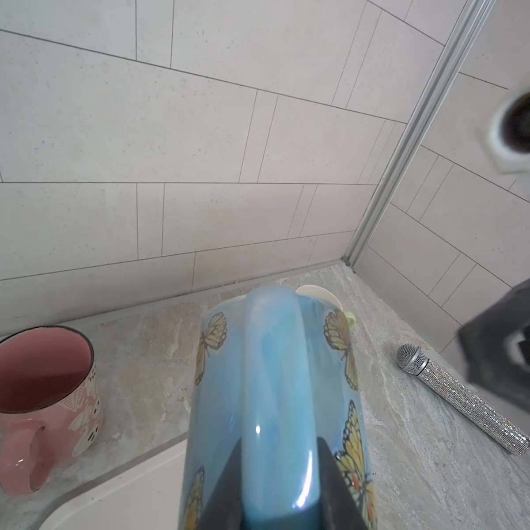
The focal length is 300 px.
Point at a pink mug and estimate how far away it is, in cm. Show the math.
Location: (35, 389)
Edges: (21, 331), (61, 465)
Size in pixels = √((61 − 21)² + (465 − 331)²) = 140 px
True size ≈ 13.0 cm
Distance = focal length × true size / size in pixels = 300 × 13.0 / 140 = 27.9 cm
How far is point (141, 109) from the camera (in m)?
0.350
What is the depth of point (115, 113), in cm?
33.8
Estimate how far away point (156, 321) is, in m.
0.469
